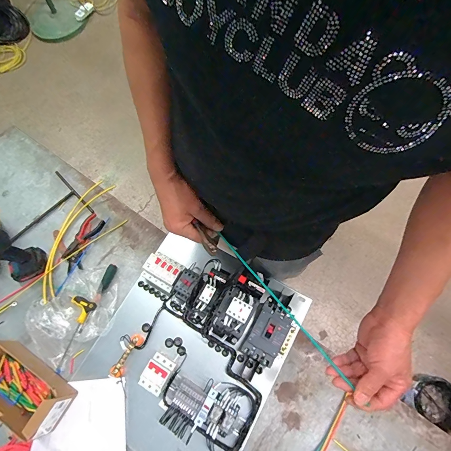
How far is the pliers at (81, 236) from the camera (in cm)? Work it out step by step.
Edge pixels: (99, 218), (61, 257)
True size across the line of sight ≈ 15.4 cm
Size in the image = √((99 − 61)² + (257 − 218)²) = 54 px
Focal length ≈ 300 px
Distance = focal length × true size / size in the image = 300 × 15.4 / 54 = 85.6 cm
